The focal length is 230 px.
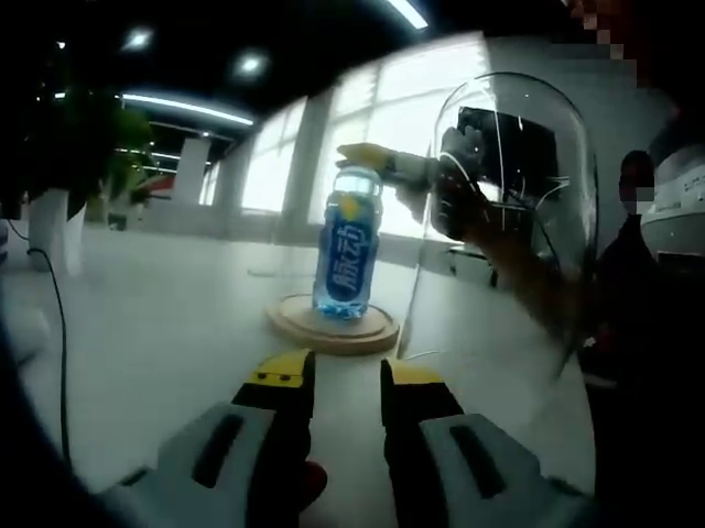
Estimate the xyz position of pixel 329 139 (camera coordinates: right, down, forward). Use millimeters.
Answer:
(-290, -1219, 2183)

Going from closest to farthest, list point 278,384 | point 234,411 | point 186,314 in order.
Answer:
point 234,411 < point 278,384 < point 186,314

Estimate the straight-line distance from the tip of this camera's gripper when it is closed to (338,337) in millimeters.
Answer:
114

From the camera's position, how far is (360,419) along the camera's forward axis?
0.430 feet

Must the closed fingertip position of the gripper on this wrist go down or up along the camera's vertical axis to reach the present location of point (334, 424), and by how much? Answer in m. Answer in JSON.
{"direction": "down", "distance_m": 0.059}

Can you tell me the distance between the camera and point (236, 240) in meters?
1.042

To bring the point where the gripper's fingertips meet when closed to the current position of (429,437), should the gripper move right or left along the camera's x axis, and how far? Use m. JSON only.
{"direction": "right", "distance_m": 0.025}

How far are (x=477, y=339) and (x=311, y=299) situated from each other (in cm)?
25.7

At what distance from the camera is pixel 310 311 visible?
28.6 centimetres

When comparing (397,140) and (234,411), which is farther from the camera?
(397,140)

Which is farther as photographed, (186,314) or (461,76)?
(461,76)

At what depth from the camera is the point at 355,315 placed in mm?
283

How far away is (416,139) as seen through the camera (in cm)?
151.2

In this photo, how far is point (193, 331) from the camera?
0.631 ft

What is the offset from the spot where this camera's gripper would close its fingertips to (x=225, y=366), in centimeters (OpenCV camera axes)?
(-10.8, 4.1, 3.2)

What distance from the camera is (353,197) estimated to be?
252mm

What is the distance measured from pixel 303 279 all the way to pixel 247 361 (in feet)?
1.270

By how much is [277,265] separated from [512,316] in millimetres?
655

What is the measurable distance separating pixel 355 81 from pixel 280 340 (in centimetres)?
262.6

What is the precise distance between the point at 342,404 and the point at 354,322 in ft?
0.431

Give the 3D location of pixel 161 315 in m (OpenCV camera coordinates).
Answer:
(-0.235, 0.069, 0.197)

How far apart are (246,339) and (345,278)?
13.0cm

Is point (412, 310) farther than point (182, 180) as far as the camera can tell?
No

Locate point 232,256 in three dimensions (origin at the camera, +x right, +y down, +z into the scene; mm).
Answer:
(-411, -1, 690)

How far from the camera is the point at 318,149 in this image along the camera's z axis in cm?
230.1

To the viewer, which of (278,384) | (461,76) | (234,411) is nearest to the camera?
(234,411)

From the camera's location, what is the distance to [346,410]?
0.455 feet
